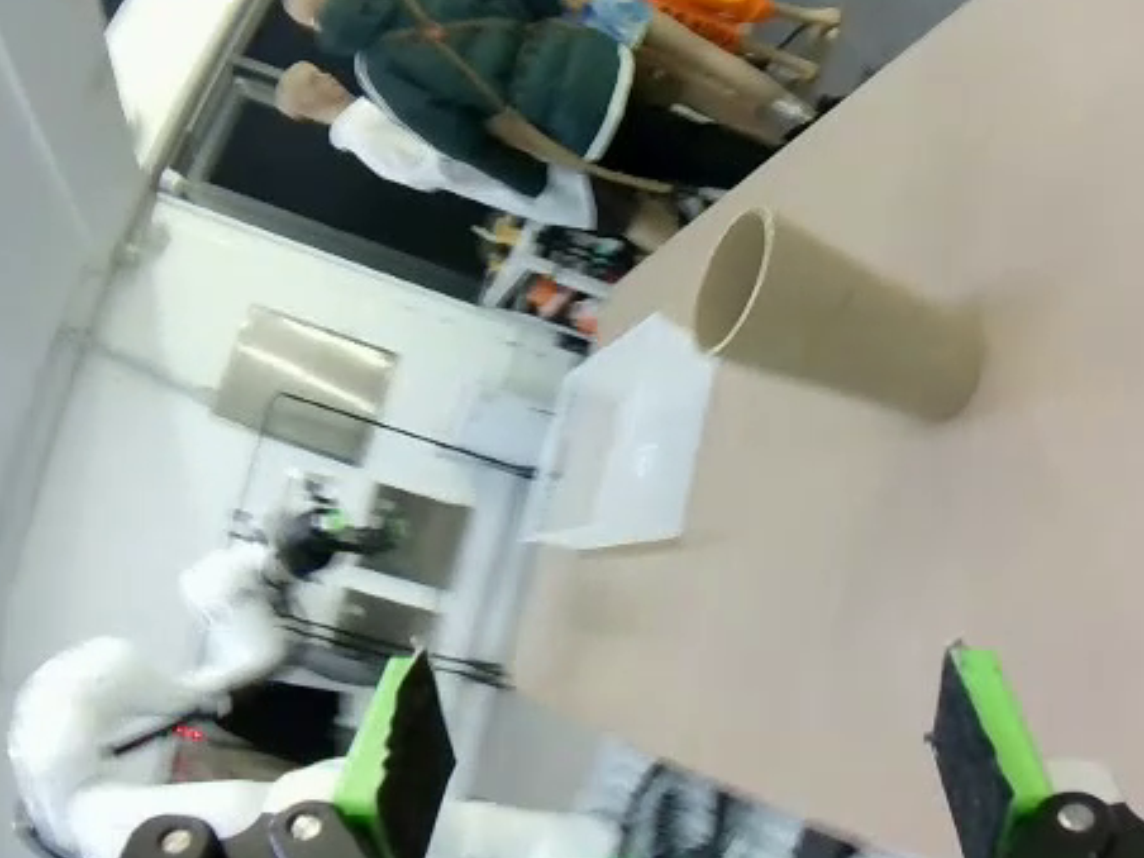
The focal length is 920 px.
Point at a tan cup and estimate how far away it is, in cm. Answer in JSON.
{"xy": [788, 304], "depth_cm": 46.5}
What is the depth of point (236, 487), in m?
3.92
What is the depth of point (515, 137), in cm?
226.1
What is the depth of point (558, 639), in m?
1.06
